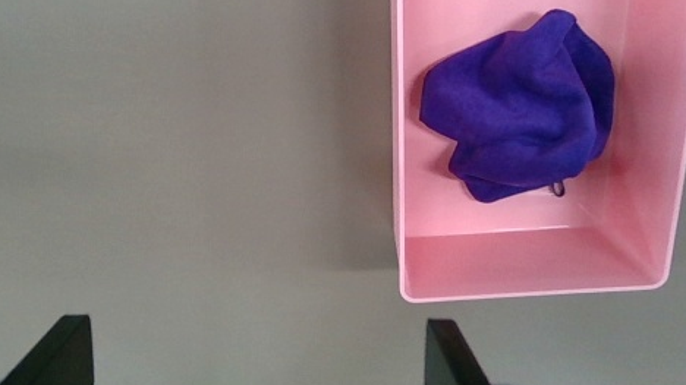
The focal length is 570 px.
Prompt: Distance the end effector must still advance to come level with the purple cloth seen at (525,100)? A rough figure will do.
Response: roughly 14 in

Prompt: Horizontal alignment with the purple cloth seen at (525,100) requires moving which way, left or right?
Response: right

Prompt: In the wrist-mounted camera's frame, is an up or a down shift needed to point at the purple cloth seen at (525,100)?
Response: up

